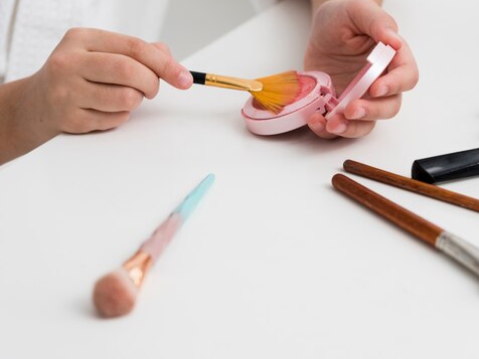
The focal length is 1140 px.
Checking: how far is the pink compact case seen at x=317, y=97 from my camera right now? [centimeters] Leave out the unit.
79.6
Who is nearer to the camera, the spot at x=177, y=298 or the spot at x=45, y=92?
spot at x=177, y=298
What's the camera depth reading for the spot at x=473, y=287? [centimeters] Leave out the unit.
65.0
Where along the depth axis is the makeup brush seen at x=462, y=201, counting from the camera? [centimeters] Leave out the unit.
71.4
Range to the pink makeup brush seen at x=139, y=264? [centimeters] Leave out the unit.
64.6
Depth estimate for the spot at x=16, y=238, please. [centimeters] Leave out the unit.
68.6
